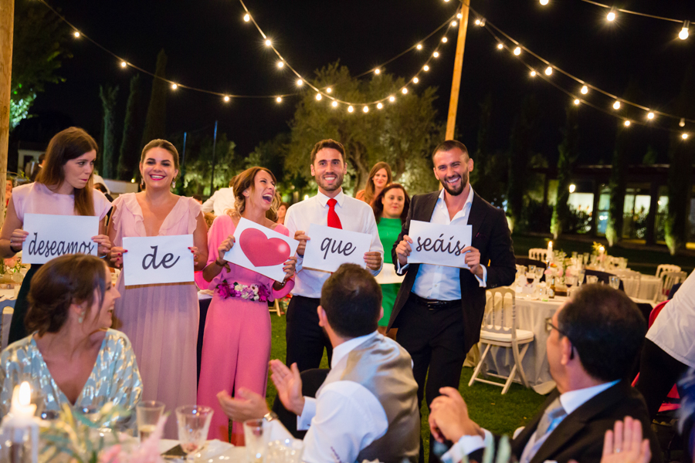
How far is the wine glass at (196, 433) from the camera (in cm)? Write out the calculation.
Opposite edges: (193, 405), (193, 461)
Actual size ≈ 16.7 cm
Size in pixels = 461 − 405 = 56 px
Focal length ≈ 520 px
Depth = focal length × actual size ÷ size in pixels = 520 × 16.7 ÷ 56 = 155.1 cm
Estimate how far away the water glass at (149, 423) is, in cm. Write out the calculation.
Opposite edges: (142, 400), (142, 442)
Actual size ≈ 11.5 cm
Size in pixels = 442 − 400 = 42 px
Depth = focal length × actual size ÷ size in pixels = 520 × 11.5 ÷ 42 = 142.4 cm
